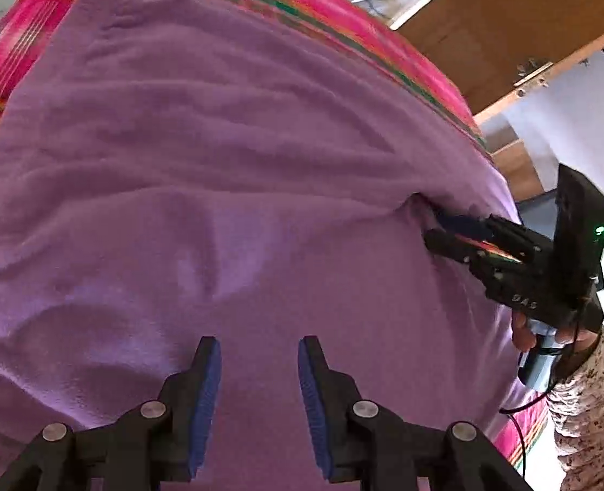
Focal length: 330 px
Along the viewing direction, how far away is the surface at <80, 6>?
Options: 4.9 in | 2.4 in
4.9 in
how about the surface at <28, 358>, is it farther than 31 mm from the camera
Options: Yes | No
Yes
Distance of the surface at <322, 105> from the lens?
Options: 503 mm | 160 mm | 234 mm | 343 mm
234 mm
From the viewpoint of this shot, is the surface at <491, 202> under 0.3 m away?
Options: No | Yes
No
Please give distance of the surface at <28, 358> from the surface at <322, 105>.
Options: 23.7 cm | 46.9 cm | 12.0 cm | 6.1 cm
23.7 cm
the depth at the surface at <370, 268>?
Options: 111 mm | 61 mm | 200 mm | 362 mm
200 mm
